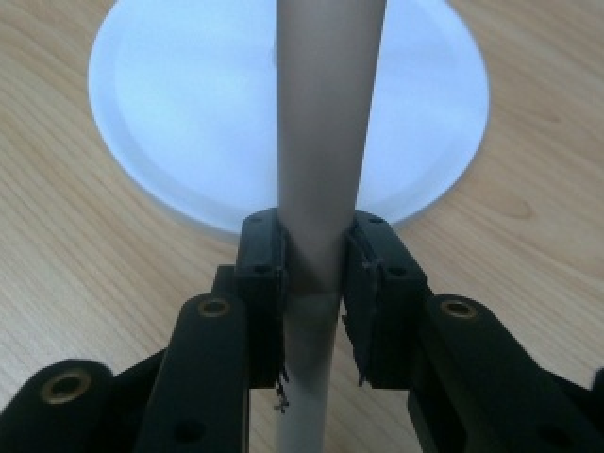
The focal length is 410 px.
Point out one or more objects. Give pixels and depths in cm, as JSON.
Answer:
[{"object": "handle", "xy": [331, 142], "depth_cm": 7.5}]

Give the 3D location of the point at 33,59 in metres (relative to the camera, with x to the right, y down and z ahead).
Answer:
(-0.149, -0.093, 0.215)

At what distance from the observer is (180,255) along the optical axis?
7.02 inches

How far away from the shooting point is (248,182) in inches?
7.33

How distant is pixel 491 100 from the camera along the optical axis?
9.22 inches

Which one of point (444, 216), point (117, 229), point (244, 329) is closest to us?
point (244, 329)

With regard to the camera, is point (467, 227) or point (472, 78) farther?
point (472, 78)

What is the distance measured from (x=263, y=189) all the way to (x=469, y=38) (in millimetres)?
152

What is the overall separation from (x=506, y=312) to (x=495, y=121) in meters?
0.105

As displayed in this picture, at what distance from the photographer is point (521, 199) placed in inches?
8.22

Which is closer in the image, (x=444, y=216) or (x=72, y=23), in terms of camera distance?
(x=444, y=216)

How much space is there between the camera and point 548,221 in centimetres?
20.5

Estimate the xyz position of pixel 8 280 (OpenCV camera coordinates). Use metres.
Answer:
(-0.125, 0.023, 0.165)

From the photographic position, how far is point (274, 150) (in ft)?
0.640

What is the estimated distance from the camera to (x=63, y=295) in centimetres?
16.5

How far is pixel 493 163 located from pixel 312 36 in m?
0.179

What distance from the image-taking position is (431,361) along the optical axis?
0.239ft

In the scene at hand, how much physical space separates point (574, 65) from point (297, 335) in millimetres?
251
